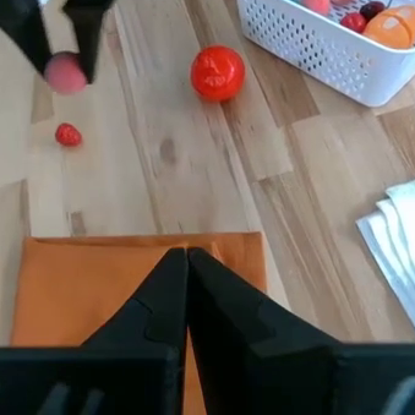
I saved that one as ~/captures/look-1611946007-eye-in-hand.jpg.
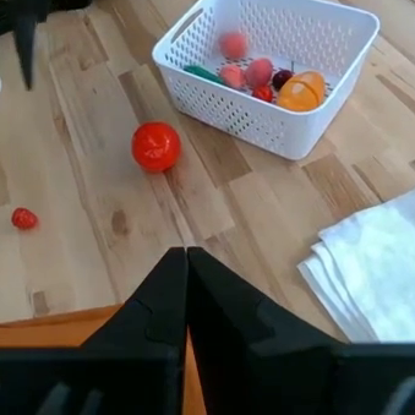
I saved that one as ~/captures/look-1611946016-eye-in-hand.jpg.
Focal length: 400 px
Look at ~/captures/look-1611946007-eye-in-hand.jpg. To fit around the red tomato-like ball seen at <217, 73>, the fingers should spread 2.1 inches.
